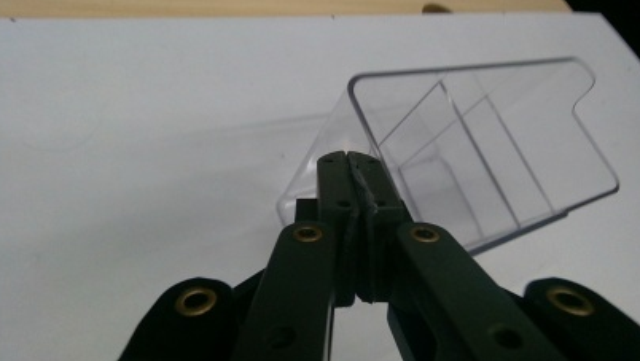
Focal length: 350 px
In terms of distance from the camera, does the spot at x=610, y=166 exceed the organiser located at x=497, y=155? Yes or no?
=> yes
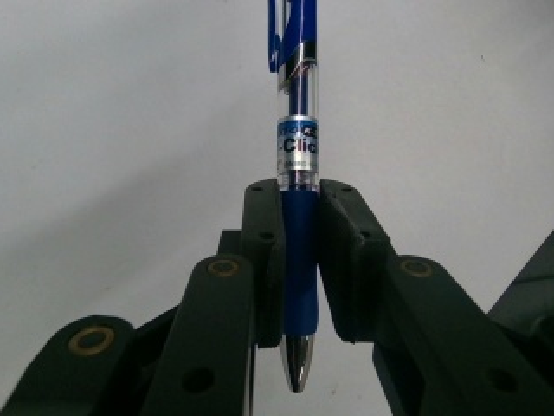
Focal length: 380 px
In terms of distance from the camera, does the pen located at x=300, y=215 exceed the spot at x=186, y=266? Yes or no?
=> no
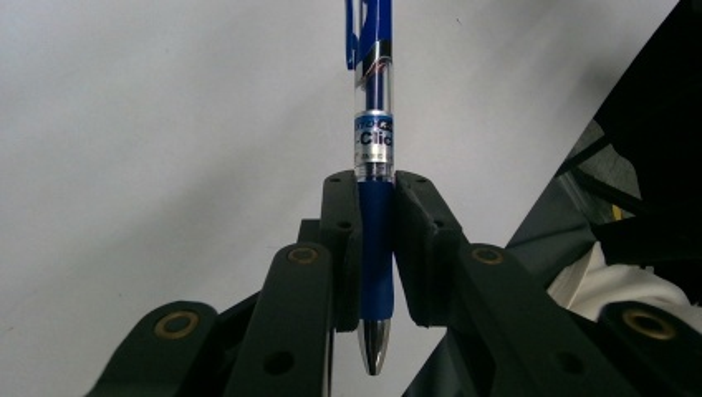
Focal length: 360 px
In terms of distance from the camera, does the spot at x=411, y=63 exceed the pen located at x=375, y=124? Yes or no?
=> yes
